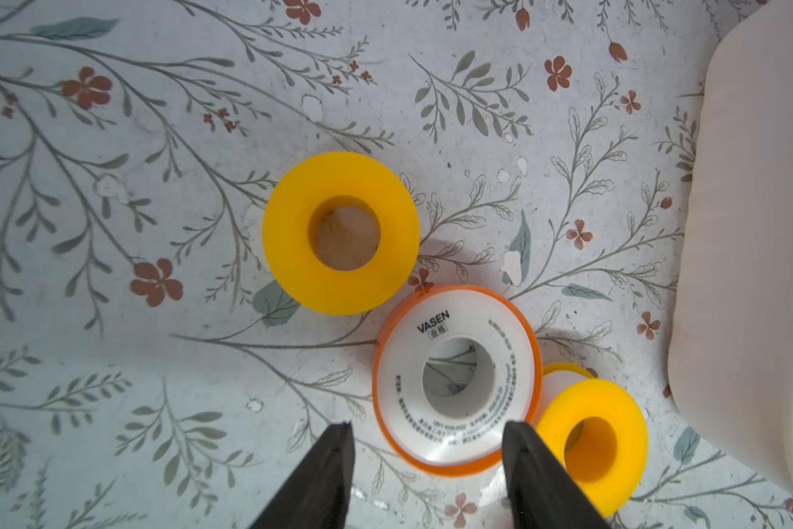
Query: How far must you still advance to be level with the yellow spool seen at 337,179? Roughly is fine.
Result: ~6 centimetres
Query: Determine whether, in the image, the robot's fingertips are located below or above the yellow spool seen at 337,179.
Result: below
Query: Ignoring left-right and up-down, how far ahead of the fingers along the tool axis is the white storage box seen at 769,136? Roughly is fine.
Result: ~8 centimetres
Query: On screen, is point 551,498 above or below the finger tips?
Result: below
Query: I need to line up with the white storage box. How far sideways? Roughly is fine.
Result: 14 centimetres to the right
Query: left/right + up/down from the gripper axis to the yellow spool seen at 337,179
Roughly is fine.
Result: 4 centimetres to the left; 5 centimetres up
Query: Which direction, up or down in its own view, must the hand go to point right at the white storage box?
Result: up
